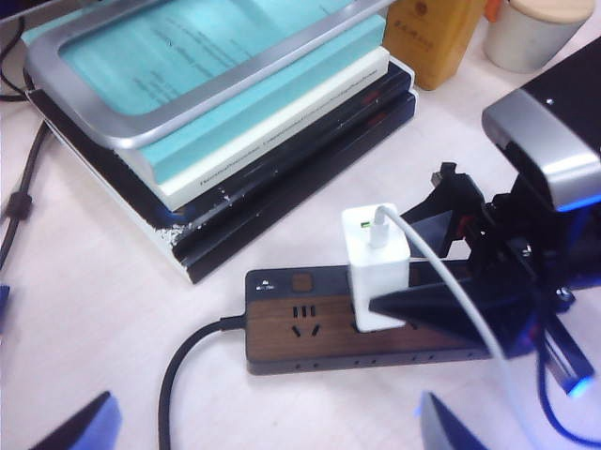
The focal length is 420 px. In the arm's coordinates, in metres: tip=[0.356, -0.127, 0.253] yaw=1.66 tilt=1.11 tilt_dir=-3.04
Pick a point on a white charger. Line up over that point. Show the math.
White charger: pixel (377, 265)
Where the gripper would land: below the picture
Offset right in the picture ≈ 0.045 m
Offset up in the picture ≈ 0.089 m
Picture right, in the arm's axes = (cos(yaw), sin(yaw)) = (cos(1.66), sin(1.66)) = (-0.089, 0.996)
Picture up, in the arm's axes = (-sin(yaw), cos(yaw)) = (-0.996, -0.089)
Move = offset right × picture right + offset up × picture up = 0.045 × (-0.089, 0.996) + 0.089 × (-0.996, -0.089) = (-0.093, 0.037) m
Target = tip + move = (0.356, -0.127) + (-0.093, 0.037) = (0.263, -0.090) m
Length of the move = √((-0.093)² + 0.037²) = 0.100 m
Lined up before moving (within 0.02 m)? 0.100 ≥ 0.02, so no
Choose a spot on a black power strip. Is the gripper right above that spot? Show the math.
Black power strip: pixel (310, 323)
Where the gripper would land: below the picture
Offset right in the picture ≈ 0.009 m
Offset up in the picture ≈ 0.092 m
Picture right, in the arm's axes = (cos(yaw), sin(yaw)) = (cos(1.66), sin(1.66)) = (-0.089, 0.996)
Picture up, in the arm's axes = (-sin(yaw), cos(yaw)) = (-0.996, -0.089)
Move = offset right × picture right + offset up × picture up = 0.009 × (-0.089, 0.996) + 0.092 × (-0.996, -0.089) = (-0.092, 0.001) m
Target = tip + move = (0.356, -0.127) + (-0.092, 0.001) = (0.264, -0.126) m
Length of the move = √((-0.092)² + 0.001²) = 0.092 m
Lined up (within 0.02 m)? 0.092 ≥ 0.02, so no
